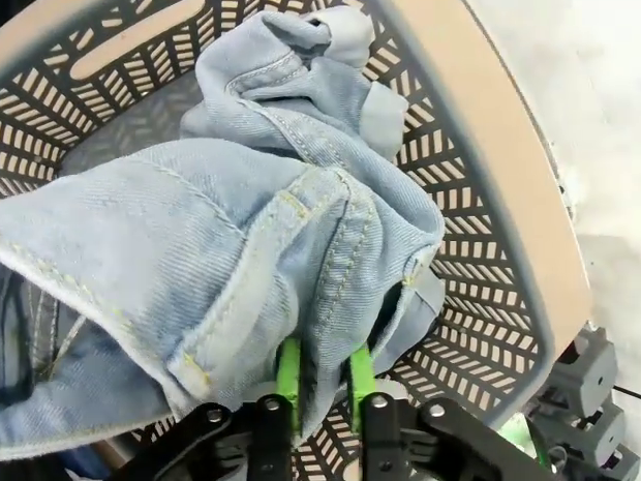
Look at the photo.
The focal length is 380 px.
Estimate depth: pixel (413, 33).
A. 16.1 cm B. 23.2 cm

A

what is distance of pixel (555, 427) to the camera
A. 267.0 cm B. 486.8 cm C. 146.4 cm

C

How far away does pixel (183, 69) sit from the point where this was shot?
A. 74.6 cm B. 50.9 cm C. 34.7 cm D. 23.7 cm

D

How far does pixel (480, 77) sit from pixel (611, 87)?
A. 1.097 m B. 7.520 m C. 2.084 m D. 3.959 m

A

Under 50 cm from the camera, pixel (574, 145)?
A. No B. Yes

A

